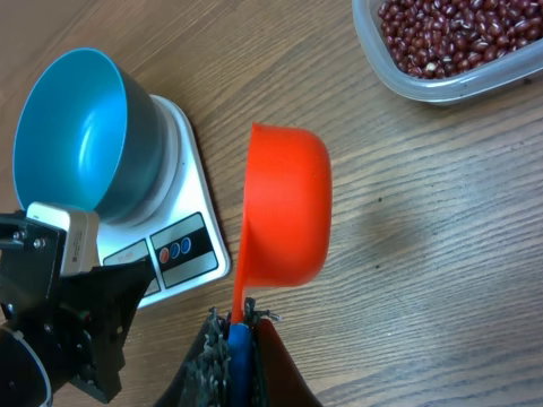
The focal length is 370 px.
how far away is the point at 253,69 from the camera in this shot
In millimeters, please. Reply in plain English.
The depth is 360 millimetres.
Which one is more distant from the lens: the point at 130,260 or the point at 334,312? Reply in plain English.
The point at 130,260 is deeper.
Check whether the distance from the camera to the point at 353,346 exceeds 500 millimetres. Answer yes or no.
No.
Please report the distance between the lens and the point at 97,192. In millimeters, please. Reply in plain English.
About 383 millimetres from the camera.
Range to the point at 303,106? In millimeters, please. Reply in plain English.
I'd say 330 millimetres.
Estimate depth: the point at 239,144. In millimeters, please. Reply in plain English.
It's roughly 355 millimetres from the lens.
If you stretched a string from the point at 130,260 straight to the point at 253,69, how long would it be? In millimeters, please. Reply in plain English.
About 230 millimetres, straight-line.
